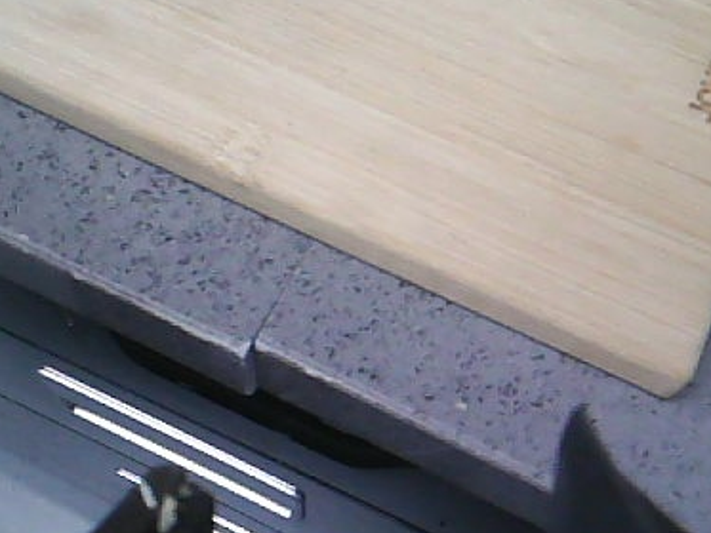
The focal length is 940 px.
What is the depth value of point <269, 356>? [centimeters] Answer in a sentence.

The depth is 27.2 centimetres.

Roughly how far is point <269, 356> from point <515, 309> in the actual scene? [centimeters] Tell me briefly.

Around 7.2 centimetres, point to point.

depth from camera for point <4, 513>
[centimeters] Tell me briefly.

Maybe 113.6 centimetres.

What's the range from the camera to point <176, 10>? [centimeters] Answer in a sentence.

It's roughly 30.2 centimetres from the lens.

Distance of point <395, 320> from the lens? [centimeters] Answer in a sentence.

The depth is 27.5 centimetres.

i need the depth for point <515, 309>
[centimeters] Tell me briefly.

26.5 centimetres or so.

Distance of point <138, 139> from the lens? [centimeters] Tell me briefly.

Approximately 28.6 centimetres.

